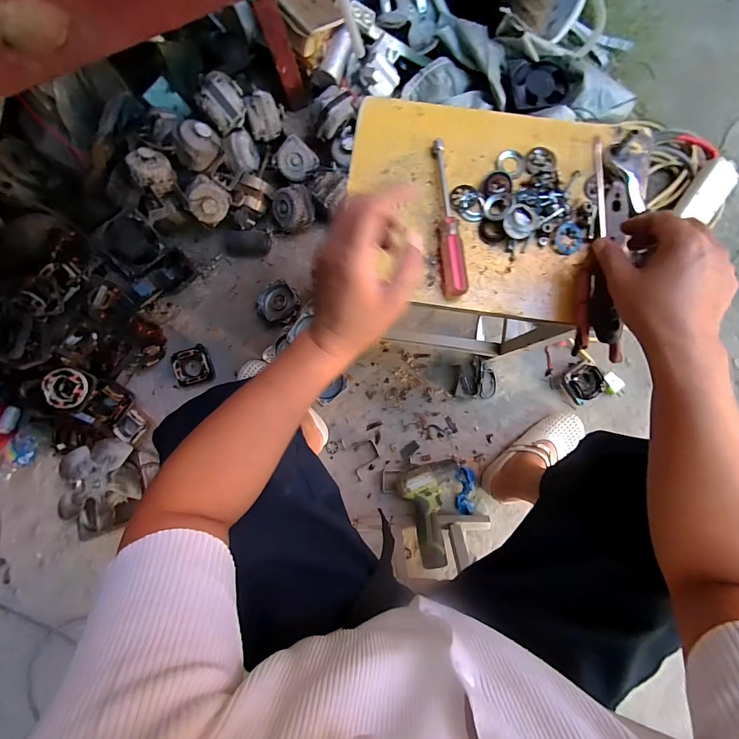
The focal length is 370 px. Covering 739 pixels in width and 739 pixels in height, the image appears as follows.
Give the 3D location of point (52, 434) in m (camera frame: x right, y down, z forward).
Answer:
(-0.714, 0.146, 0.829)

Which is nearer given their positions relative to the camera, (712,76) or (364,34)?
(364,34)

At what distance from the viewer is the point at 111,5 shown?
0.952 feet

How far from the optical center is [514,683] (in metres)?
0.249

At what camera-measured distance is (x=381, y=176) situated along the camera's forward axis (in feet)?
1.382

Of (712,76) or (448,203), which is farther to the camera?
(712,76)

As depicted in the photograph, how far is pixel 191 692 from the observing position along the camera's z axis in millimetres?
179

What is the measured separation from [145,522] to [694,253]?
1.563ft

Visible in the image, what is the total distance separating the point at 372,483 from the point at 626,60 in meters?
1.170

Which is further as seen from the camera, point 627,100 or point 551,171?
point 627,100

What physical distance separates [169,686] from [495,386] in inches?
30.51

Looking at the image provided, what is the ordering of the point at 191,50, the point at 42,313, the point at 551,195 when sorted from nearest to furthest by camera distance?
the point at 551,195, the point at 42,313, the point at 191,50

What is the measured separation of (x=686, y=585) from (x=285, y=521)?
0.367 metres

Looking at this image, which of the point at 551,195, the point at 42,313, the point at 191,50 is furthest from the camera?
the point at 191,50

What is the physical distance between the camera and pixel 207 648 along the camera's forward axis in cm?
21.1

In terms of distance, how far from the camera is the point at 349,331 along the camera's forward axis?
0.308 meters

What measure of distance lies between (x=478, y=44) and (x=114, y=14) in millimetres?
725

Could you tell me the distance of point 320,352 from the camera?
1.027ft

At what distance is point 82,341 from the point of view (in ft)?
2.592

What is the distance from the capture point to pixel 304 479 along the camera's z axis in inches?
17.27

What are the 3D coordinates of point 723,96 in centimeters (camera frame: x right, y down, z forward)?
(84.9, -65.4, 88.0)

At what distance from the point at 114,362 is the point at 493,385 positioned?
0.829m

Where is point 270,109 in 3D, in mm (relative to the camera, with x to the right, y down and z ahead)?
(-207, -544, 771)
